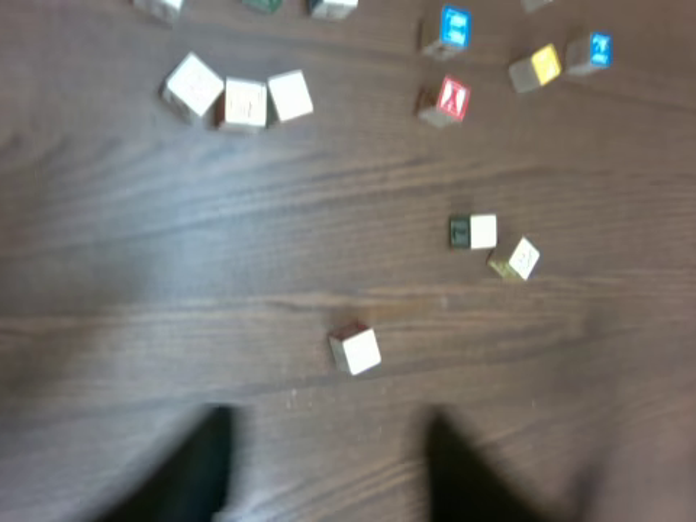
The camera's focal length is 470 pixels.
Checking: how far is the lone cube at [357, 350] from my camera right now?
39.3 cm
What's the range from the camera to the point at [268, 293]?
38.6 cm
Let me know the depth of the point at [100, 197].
32.2 cm
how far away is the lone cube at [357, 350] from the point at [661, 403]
50.0 cm
